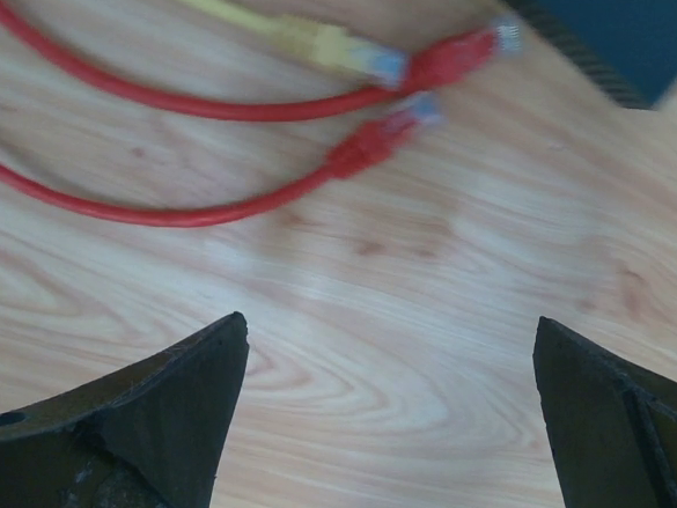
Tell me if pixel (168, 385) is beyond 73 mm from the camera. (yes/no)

Yes.

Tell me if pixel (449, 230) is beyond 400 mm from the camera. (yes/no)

No.

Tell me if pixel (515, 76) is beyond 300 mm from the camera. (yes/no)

No.

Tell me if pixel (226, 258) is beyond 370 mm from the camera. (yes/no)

No.

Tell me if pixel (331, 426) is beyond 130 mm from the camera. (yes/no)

Yes.

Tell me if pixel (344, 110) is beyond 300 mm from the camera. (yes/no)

No.

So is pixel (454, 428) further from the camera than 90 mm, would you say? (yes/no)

Yes.

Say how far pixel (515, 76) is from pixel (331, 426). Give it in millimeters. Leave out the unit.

164

